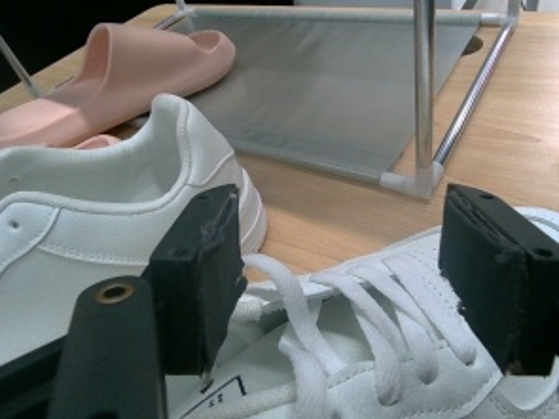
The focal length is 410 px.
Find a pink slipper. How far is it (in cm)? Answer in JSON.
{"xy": [146, 63], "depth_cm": 39.9}
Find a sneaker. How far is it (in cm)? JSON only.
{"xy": [57, 224], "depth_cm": 18.1}
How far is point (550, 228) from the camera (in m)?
0.17
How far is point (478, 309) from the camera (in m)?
0.08
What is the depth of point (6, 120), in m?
0.39
